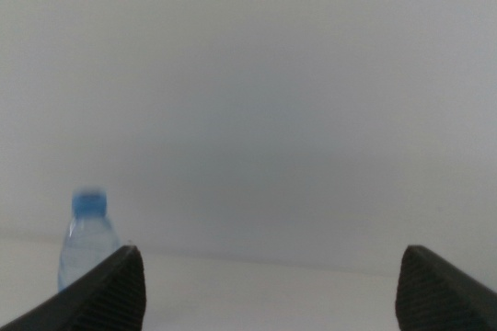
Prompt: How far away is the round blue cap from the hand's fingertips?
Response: 12.9 inches

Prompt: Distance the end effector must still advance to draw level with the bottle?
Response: 10.0 inches

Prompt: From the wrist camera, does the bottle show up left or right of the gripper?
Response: Left

